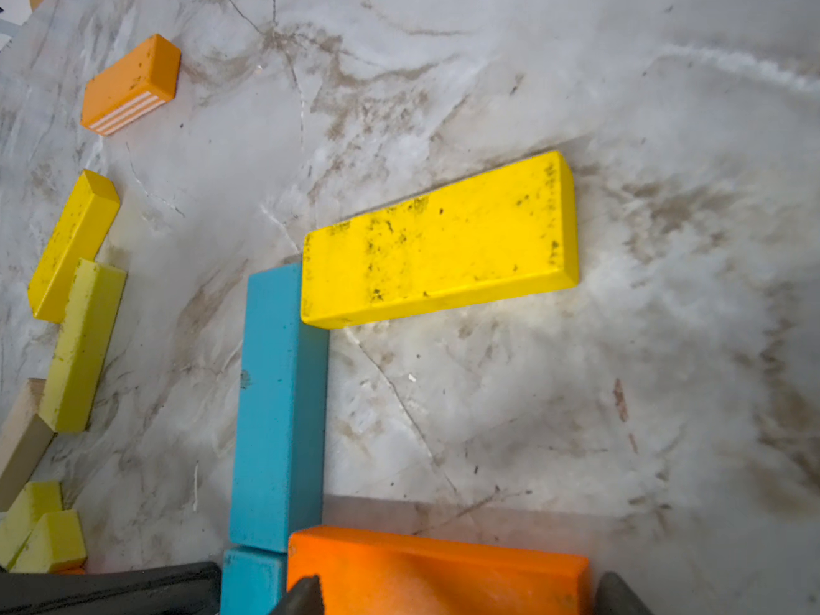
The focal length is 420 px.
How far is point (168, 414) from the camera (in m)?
0.199
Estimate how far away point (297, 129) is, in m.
0.177
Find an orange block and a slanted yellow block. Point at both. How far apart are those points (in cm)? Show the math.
Orange block: pixel (134, 85), depth ≈ 23.2 cm
Slanted yellow block: pixel (93, 305), depth ≈ 22.9 cm
Gap across the image ≈ 11.7 cm
Depth gap = 23.2 - 22.9 = 0.3 cm
Distance = √(gap across the image² + depth gap²) = √(11.7² + 0.3²) = 11.7 cm
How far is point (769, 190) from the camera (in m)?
0.091
